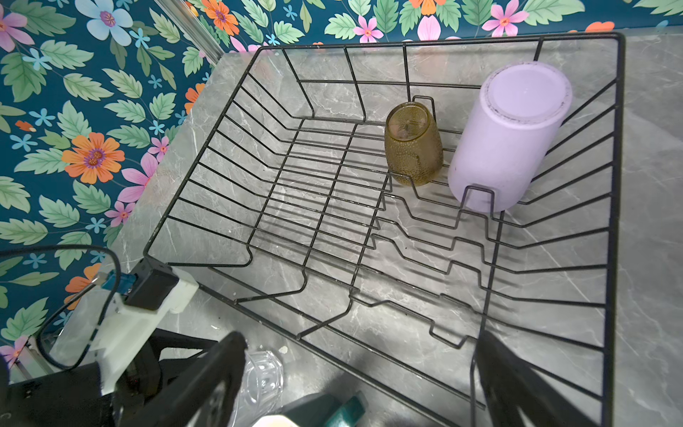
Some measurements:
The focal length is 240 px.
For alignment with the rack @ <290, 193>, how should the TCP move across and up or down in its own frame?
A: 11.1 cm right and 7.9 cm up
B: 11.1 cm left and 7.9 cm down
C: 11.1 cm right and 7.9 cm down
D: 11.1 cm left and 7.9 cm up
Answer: B
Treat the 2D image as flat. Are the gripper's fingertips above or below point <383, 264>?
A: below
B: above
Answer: A
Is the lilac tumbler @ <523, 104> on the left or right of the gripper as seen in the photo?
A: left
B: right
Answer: B
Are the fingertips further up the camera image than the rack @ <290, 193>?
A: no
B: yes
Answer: A
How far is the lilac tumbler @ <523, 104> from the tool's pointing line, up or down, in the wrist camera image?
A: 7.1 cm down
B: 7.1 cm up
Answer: B
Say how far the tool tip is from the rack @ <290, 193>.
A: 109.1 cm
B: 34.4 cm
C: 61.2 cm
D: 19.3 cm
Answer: B
